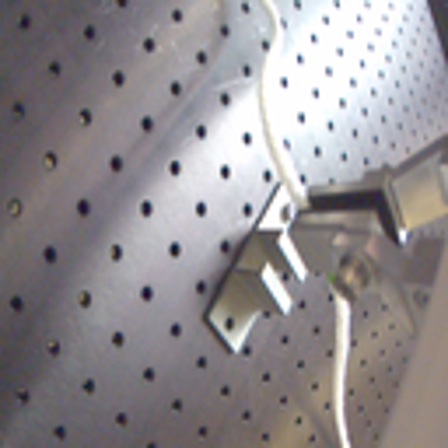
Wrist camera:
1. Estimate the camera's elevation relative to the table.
18.1 centimetres
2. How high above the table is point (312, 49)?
0.0 centimetres
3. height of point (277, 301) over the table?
2.7 centimetres
